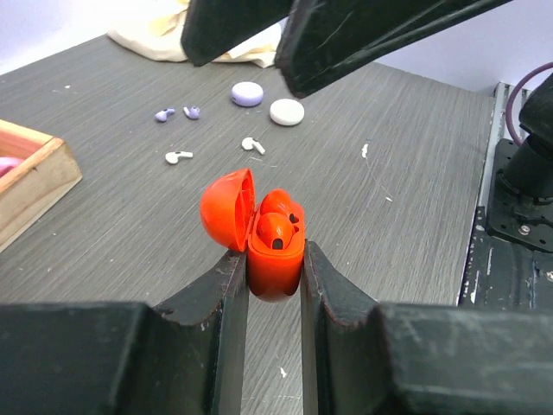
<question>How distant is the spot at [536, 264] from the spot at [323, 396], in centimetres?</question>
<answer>38.0cm.</answer>
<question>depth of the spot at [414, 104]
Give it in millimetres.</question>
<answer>556mm.</answer>
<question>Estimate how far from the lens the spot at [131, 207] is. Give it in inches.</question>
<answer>14.3in.</answer>
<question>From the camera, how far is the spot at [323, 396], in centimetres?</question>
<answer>7.2cm.</answer>
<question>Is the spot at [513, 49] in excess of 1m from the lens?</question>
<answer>No.</answer>
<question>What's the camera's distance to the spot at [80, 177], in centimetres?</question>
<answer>38.1cm.</answer>
